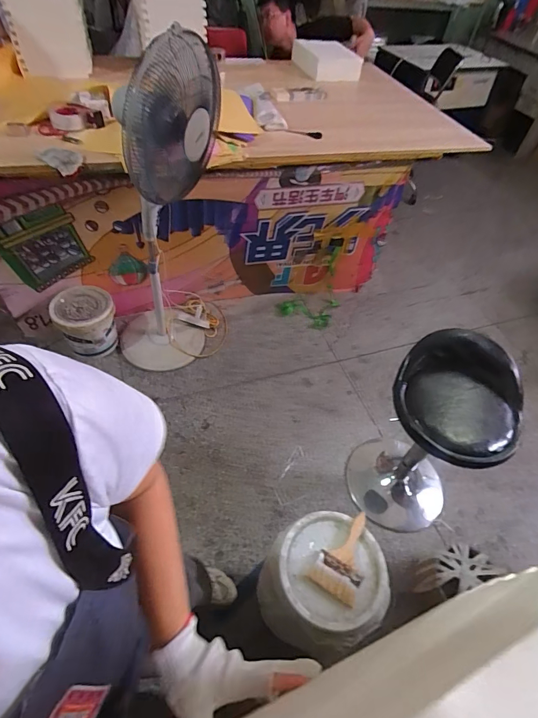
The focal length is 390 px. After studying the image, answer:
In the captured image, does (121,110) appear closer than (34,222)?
Yes

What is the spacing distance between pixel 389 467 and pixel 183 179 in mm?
1267

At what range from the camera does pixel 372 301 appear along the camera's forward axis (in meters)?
2.17

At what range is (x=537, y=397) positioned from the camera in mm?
1836

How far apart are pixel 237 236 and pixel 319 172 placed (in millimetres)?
439

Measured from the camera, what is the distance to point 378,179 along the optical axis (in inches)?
66.25

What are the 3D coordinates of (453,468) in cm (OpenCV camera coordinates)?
(76.8, 45.6, 161.1)

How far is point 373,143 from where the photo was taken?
156.8cm

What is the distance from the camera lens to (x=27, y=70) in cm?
169.6

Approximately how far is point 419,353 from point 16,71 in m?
2.08

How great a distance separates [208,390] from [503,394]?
43.74 inches

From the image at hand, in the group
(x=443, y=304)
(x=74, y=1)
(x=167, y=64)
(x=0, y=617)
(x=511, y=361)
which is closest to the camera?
(x=0, y=617)

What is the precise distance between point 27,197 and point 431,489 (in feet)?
6.06

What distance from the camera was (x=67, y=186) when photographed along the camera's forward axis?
1334 mm

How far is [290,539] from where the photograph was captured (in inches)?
36.28

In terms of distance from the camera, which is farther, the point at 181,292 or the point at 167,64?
the point at 181,292

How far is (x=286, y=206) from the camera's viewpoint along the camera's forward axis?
1.67 metres

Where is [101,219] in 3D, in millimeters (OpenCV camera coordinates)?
(-637, -529, 1474)

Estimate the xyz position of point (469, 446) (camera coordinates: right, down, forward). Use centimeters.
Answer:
(52.5, 23.0, 101.6)

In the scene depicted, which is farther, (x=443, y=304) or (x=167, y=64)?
(x=443, y=304)

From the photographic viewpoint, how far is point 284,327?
1.99 meters

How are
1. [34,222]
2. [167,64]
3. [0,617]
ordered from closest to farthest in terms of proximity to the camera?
[0,617] < [167,64] < [34,222]

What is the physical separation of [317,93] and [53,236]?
1409mm
